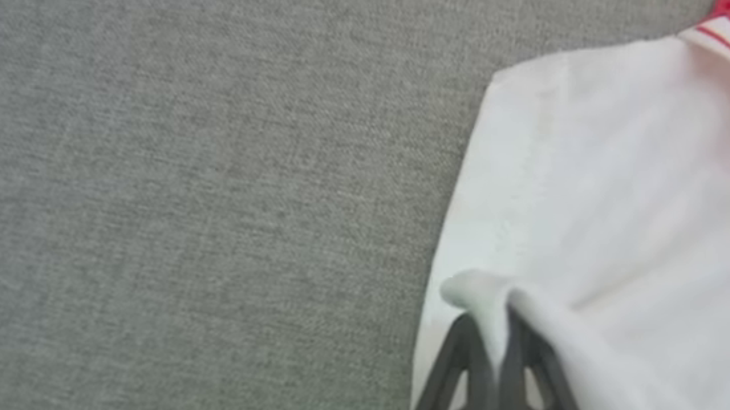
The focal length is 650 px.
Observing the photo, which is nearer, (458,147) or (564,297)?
(564,297)

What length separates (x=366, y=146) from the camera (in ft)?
0.50

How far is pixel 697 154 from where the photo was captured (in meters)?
0.15

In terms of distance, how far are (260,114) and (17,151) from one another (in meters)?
0.05

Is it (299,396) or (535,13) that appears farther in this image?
(535,13)

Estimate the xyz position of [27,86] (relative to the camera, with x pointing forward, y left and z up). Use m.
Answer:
(0.160, 0.074, 0.026)

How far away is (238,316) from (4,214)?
54 millimetres

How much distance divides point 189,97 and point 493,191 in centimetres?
7.2

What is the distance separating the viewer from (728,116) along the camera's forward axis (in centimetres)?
15.1

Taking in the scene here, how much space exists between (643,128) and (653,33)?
0.113 ft

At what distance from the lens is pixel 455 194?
0.14m

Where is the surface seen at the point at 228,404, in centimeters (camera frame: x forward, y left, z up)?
(13.1, 2.7, -4.0)

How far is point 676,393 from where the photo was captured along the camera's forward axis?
4.75 inches

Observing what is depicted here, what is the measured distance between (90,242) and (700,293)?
13.0 cm

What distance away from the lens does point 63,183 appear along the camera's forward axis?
0.492ft

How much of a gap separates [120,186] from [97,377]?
0.04 meters

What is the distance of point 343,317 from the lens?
0.14m

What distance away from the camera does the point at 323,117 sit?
0.16m

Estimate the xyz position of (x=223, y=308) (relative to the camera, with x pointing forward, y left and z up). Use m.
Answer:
(0.138, 0.029, -0.021)

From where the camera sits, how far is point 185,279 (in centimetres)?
14.1

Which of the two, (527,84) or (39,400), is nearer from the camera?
(39,400)
